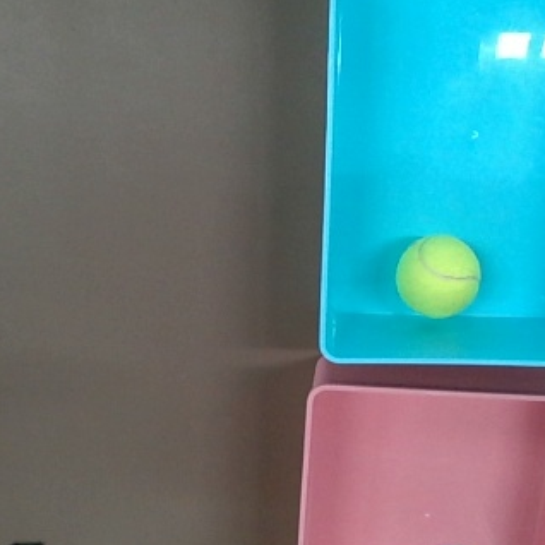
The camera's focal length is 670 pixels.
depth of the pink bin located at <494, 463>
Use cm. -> about 61.1 cm
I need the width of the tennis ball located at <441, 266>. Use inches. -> about 2.5 in
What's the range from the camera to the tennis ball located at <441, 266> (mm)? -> about 497 mm
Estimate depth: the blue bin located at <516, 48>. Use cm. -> about 51.5 cm
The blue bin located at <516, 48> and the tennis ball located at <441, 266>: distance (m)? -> about 0.184 m
